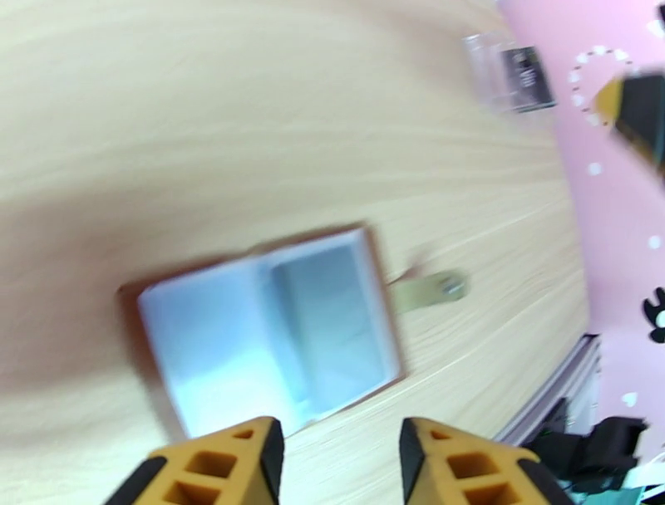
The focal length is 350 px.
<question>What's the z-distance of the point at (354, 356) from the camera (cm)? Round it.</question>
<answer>19 centimetres</answer>
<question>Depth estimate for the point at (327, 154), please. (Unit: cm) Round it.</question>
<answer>22 centimetres</answer>
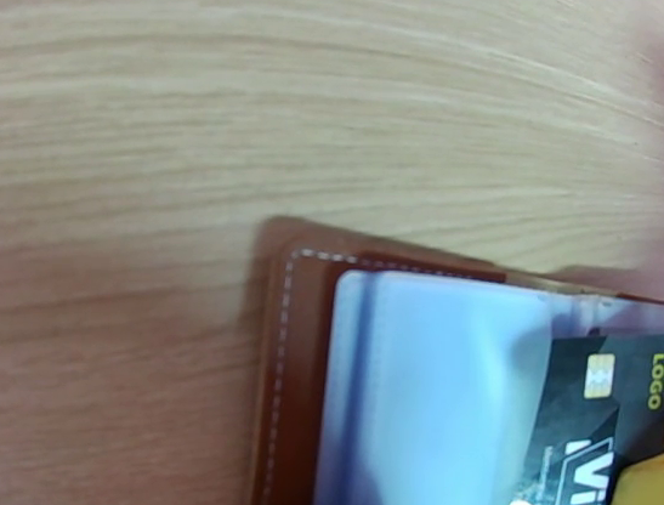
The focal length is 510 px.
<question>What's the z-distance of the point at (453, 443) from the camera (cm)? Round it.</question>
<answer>10 centimetres</answer>
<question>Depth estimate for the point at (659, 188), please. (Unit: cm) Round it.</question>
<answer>16 centimetres</answer>
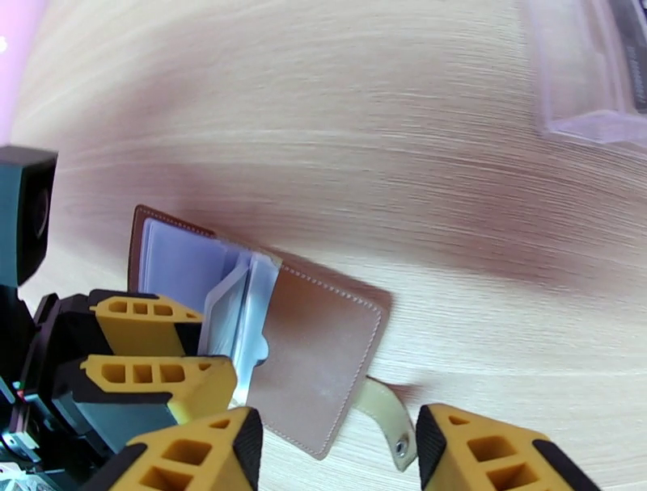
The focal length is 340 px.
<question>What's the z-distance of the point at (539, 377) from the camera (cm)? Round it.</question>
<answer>13 centimetres</answer>
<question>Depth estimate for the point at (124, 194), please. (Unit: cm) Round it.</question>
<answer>21 centimetres</answer>
